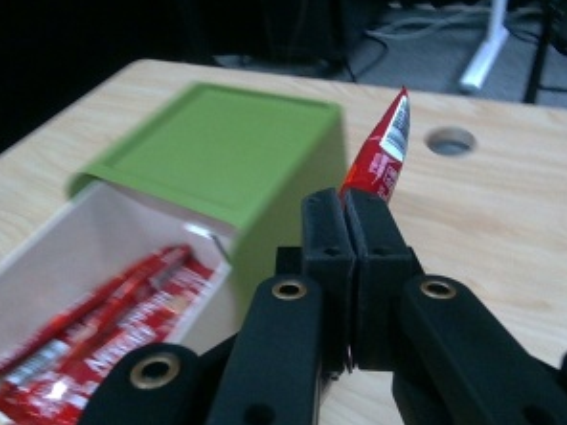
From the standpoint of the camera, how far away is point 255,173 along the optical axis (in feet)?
0.819

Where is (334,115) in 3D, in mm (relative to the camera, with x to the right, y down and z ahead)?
(34, -64, 272)

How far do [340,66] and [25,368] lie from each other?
1.744 meters

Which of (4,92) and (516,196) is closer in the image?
(516,196)

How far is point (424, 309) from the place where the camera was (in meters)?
0.066

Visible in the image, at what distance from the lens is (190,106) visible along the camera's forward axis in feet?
1.066

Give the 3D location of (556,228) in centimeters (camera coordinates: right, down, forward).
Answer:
(22.0, 1.3, 32.7)

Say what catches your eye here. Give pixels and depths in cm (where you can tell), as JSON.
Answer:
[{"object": "packet", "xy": [378, 154]}, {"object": "open box", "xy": [83, 255], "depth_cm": 29.4}, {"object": "green lid", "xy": [219, 154], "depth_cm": 27.1}]

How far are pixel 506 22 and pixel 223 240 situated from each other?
2.053m

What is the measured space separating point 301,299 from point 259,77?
0.569m

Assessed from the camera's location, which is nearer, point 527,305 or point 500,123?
point 527,305

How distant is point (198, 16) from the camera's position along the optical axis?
5.141 feet

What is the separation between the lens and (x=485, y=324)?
6.2 centimetres

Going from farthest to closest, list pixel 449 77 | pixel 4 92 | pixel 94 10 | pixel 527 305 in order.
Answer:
pixel 449 77, pixel 94 10, pixel 4 92, pixel 527 305

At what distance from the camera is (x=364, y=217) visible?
0.303 feet

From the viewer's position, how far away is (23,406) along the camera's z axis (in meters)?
0.233

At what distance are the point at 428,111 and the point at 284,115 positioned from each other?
24.7 centimetres

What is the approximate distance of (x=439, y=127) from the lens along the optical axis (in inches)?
17.55
